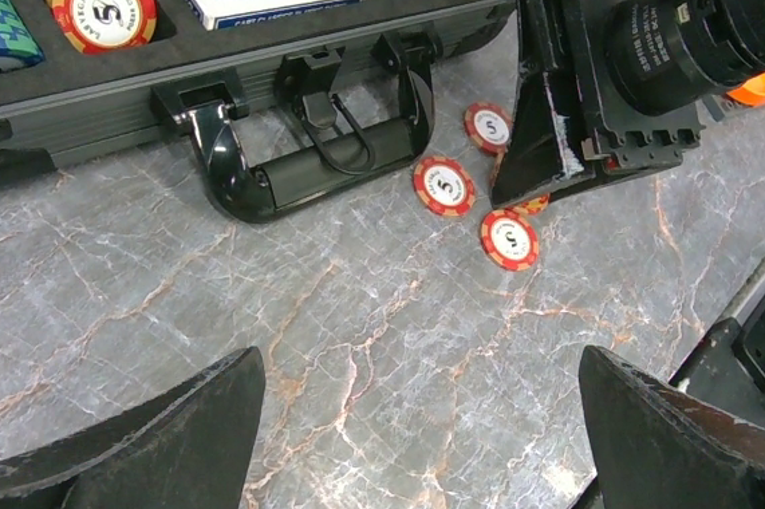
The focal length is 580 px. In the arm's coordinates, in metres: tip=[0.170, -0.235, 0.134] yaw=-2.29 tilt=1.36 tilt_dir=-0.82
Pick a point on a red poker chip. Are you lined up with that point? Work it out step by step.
Red poker chip: at (441, 181)
Going straight down, the gripper lands at: (302, 449)
Gap right in the picture ≈ 0.066 m
Gap up in the picture ≈ 0.157 m
Picture right, in the arm's axes = (cos(yaw), sin(yaw)) = (cos(-2.29), sin(-2.29)) = (-0.659, -0.752)
Picture up, in the arm's axes = (-sin(yaw), cos(yaw)) = (0.752, -0.659)
Move = gap right × picture right + gap up × picture up = 0.066 × (-0.659, -0.752) + 0.157 × (0.752, -0.659) = (0.075, -0.153) m
Target = tip + move = (0.170, -0.235) + (0.075, -0.153) = (0.245, -0.388) m
Distance to move = √(0.075² + (-0.153)²) = 0.170 m
Lined up (within 0.02 m)? 0.170 ≥ 0.02, so no
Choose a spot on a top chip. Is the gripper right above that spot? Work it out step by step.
Top chip: at (488, 121)
Going straight down, the gripper lands at: (302, 449)
Gap right in the picture ≈ 0.100 m
Gap up in the picture ≈ 0.215 m
Picture right, in the arm's axes = (cos(yaw), sin(yaw)) = (cos(-2.29), sin(-2.29)) = (-0.659, -0.752)
Picture up, in the arm's axes = (-sin(yaw), cos(yaw)) = (0.752, -0.659)
Move = gap right × picture right + gap up × picture up = 0.100 × (-0.659, -0.752) + 0.215 × (0.752, -0.659) = (0.096, -0.217) m
Target = tip + move = (0.170, -0.235) + (0.096, -0.217) = (0.266, -0.452) m
Distance to move = √(0.096² + (-0.217)²) = 0.237 m
Lined up (within 0.02 m)? 0.237 ≥ 0.02, so no
